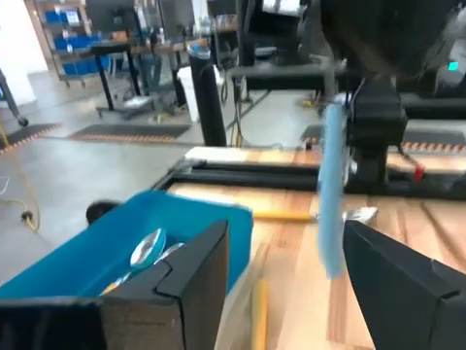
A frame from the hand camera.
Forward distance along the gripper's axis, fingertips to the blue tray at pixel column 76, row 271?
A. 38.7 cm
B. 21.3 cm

B. 21.3 cm

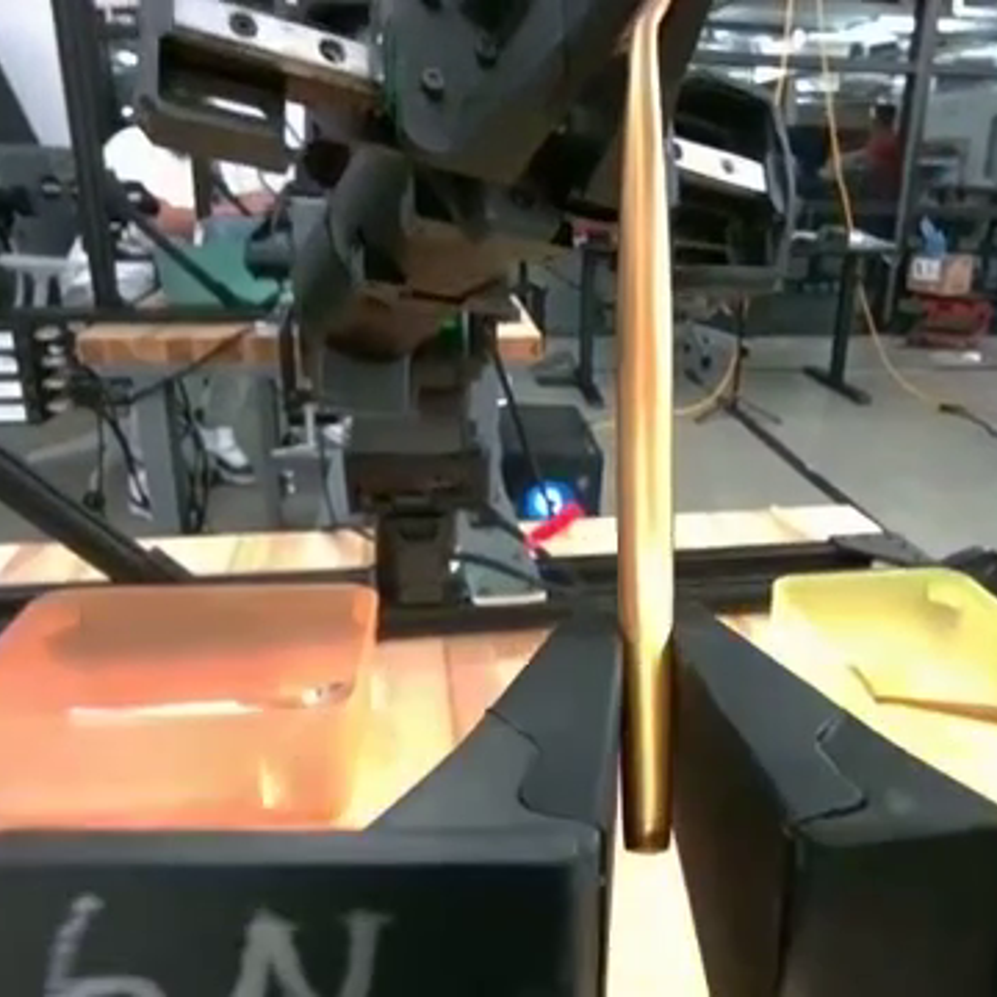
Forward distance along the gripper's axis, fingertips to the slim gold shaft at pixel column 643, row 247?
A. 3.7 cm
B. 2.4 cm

B. 2.4 cm

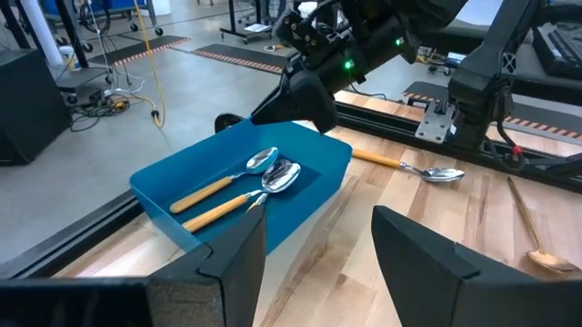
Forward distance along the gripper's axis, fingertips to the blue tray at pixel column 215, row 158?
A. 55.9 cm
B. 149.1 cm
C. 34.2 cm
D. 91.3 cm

C. 34.2 cm

